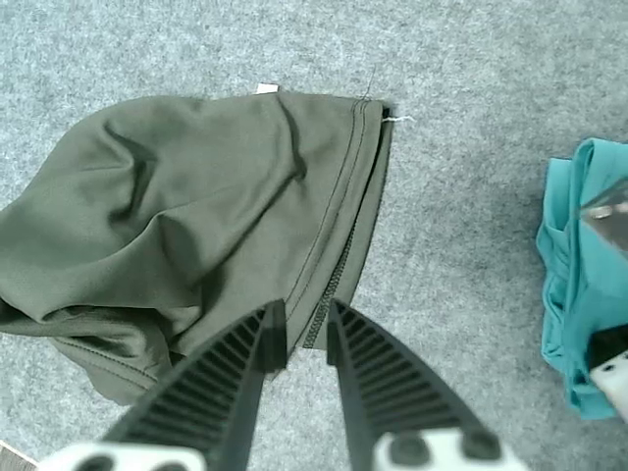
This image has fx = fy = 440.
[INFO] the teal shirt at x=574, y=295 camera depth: 230 mm
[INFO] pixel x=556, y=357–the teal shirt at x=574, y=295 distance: 42 mm
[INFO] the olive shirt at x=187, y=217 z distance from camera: 271 mm
